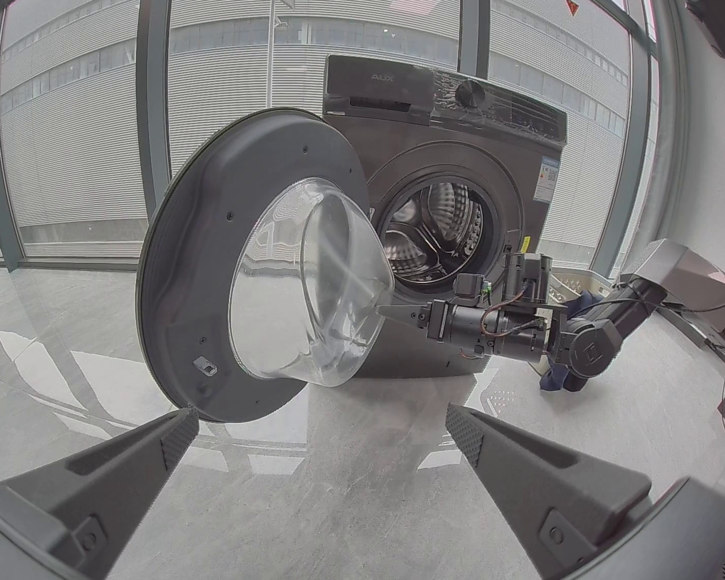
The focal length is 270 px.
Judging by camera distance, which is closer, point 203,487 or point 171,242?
point 171,242

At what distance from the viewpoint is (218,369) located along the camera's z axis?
254 mm

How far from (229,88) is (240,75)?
75mm

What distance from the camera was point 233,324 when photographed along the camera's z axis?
0.843 feet

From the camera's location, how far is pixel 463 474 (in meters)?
0.587

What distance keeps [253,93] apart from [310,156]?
1.059 meters

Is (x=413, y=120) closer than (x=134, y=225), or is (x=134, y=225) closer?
(x=413, y=120)

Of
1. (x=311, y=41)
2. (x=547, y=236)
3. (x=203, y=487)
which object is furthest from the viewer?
(x=547, y=236)

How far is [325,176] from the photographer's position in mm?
332

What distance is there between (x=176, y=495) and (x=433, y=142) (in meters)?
0.941

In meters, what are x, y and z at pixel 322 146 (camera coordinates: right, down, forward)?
(-0.046, -0.180, 0.304)

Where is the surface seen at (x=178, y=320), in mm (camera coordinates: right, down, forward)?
(-157, 28, 195)

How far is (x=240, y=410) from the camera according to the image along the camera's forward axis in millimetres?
304

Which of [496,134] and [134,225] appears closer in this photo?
[496,134]

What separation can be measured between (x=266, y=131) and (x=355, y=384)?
745 mm

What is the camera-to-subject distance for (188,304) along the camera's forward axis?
0.200 meters

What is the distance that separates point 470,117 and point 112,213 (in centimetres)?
169.6

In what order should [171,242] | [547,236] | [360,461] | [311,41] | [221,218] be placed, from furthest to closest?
[547,236] → [311,41] → [360,461] → [221,218] → [171,242]

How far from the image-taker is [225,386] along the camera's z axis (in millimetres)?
269

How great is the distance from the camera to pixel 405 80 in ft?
1.407

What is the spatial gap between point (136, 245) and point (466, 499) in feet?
5.934

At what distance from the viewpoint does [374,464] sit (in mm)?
593

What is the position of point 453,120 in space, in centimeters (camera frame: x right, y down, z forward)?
(19.6, -33.8, 47.7)
